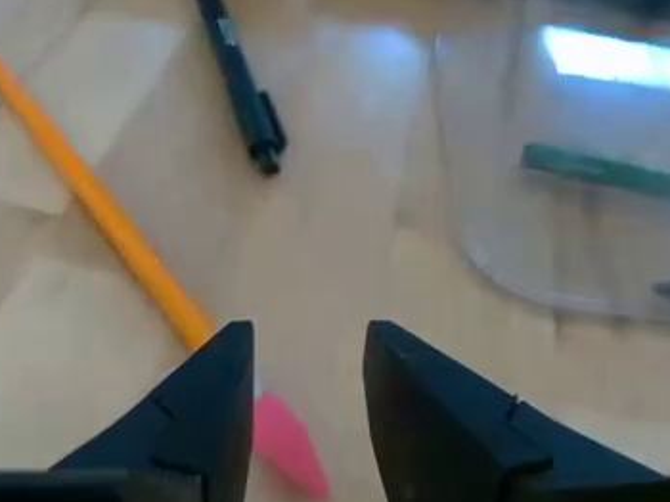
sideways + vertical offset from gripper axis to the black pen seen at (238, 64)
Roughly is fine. 2 centimetres left, 4 centimetres up
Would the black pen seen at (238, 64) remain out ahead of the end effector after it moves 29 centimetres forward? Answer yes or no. No
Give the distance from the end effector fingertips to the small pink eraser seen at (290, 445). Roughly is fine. 4 centimetres
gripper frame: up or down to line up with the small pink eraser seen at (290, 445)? Down
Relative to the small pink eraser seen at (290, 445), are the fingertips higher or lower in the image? Higher
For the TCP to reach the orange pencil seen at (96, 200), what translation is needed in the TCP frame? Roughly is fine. 6 centimetres left, 1 centimetre up, 8 centimetres forward
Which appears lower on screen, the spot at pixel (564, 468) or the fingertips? The spot at pixel (564, 468)
